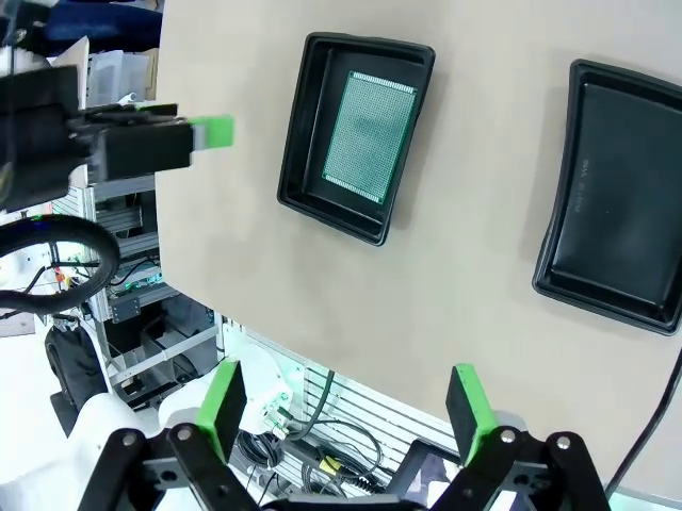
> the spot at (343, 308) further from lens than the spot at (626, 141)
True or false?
True.
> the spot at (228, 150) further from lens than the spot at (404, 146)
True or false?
True.
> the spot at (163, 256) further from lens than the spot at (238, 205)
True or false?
True.
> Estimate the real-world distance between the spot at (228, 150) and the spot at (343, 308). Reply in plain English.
The distance from the spot at (228, 150) to the spot at (343, 308) is 26.2 cm.
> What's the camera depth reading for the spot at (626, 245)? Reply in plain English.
The camera is separated from the spot at (626, 245) by 25.5 cm.
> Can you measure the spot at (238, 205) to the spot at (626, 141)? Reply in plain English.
The direct distance between the spot at (238, 205) and the spot at (626, 141) works out to 45.7 cm.
